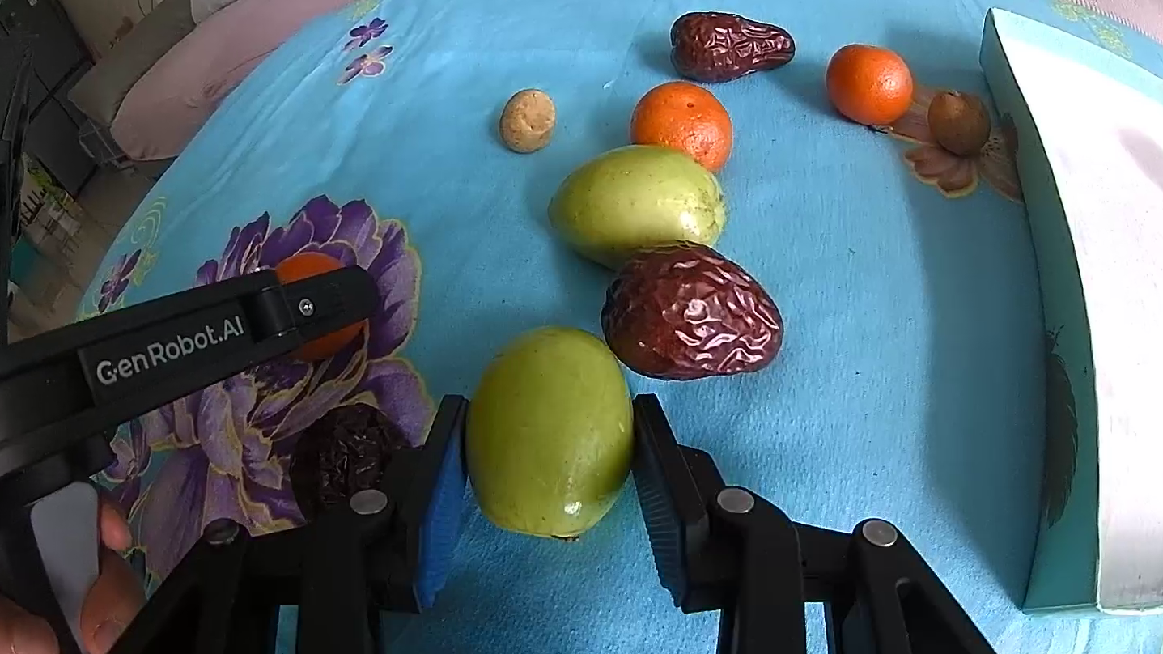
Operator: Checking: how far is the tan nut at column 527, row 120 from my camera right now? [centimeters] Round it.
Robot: 19 centimeters.
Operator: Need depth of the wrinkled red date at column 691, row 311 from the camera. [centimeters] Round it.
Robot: 11 centimeters.
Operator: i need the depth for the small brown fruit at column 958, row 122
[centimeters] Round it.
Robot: 13 centimeters.
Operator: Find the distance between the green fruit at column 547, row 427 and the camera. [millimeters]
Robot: 97 millimeters.
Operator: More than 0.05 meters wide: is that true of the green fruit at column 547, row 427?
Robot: No.
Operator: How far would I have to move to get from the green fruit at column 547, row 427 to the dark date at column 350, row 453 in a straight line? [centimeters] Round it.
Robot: 6 centimeters.
